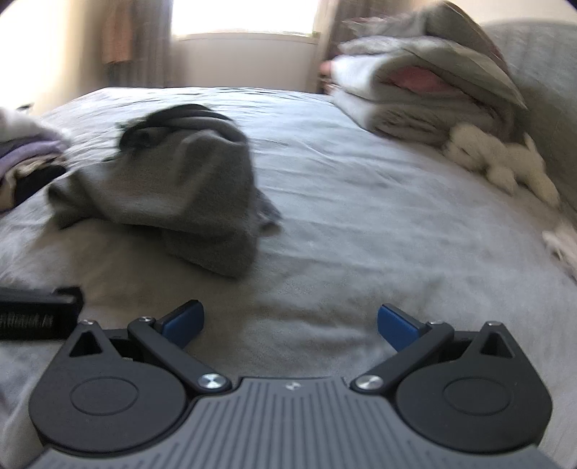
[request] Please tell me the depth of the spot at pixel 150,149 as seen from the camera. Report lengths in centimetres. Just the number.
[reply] 20.1
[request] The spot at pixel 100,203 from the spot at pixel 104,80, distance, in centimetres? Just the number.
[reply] 259.7
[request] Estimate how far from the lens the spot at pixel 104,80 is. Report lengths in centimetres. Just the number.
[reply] 167.8
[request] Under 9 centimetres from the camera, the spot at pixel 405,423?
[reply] yes
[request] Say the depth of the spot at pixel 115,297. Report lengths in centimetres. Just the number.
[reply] 13.4
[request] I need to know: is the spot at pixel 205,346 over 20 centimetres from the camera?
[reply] no
